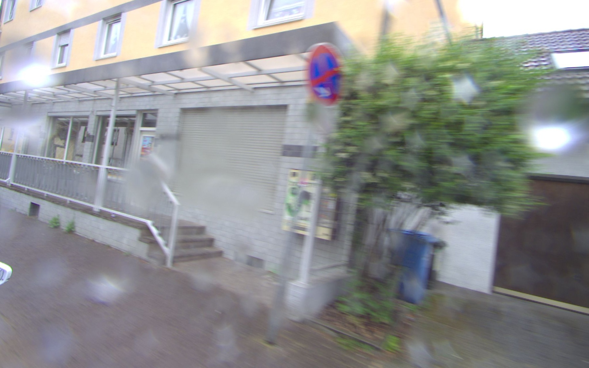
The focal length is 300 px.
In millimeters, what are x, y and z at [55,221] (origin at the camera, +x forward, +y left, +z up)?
(6727, 5344, -618)

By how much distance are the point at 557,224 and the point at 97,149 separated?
11.8 meters

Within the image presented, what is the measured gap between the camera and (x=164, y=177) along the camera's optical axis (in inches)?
288

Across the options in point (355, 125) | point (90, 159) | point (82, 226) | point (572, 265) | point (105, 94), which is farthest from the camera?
point (90, 159)

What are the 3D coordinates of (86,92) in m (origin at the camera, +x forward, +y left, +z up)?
(7.90, 5.46, 2.51)

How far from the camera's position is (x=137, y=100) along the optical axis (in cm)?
820

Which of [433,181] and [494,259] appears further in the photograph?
[494,259]

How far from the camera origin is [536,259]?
5.73 metres

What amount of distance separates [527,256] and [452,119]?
15.6 ft

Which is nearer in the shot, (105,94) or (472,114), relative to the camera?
(472,114)

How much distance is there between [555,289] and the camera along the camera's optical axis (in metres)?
5.55

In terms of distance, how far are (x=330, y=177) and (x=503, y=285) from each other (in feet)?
16.1

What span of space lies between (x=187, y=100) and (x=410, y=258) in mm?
5883

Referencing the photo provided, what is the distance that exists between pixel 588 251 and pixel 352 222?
4560 millimetres

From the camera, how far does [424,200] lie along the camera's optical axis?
273 centimetres

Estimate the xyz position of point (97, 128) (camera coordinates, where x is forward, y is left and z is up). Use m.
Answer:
(9.36, 6.14, 1.91)

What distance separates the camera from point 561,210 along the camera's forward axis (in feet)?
18.5

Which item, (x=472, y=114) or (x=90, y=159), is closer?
(x=472, y=114)

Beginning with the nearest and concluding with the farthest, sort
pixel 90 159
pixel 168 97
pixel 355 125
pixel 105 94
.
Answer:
pixel 355 125, pixel 168 97, pixel 105 94, pixel 90 159

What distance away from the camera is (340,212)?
486cm

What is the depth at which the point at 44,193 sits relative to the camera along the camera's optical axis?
293 inches

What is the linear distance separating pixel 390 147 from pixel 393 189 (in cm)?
39

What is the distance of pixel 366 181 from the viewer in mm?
2994
